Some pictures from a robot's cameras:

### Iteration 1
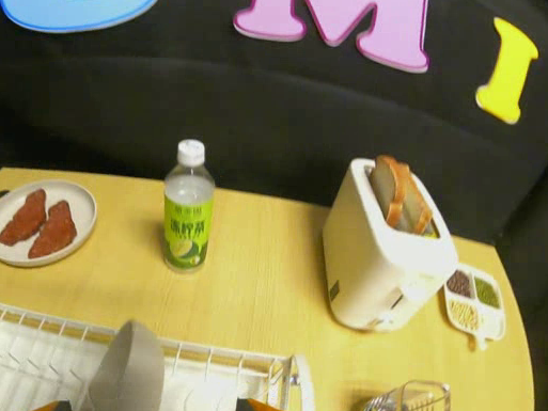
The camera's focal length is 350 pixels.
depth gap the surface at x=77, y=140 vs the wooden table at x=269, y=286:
4.9 in
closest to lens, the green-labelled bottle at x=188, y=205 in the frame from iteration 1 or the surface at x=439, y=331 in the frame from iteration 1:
The green-labelled bottle at x=188, y=205 in the frame from iteration 1

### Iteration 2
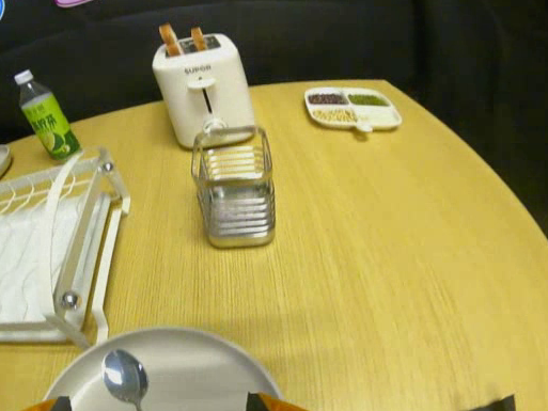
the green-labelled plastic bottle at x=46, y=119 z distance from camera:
18.6 in
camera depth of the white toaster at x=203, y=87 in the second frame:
16.8 in
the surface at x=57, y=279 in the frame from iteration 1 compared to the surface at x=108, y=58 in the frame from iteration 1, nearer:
The surface at x=57, y=279 in the frame from iteration 1
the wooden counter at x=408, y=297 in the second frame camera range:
11.4 in
